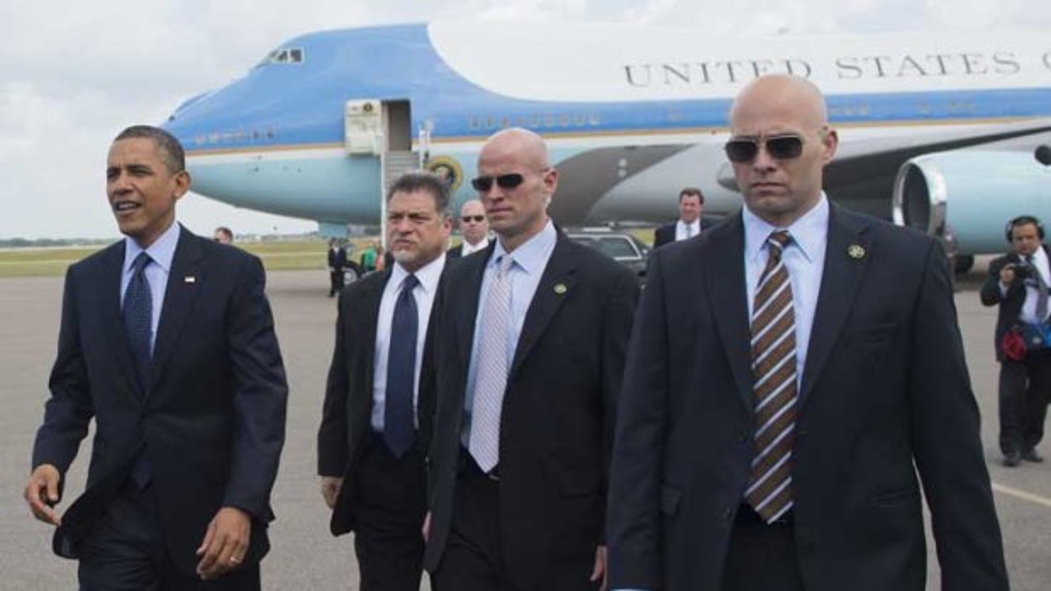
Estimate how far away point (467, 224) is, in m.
6.69
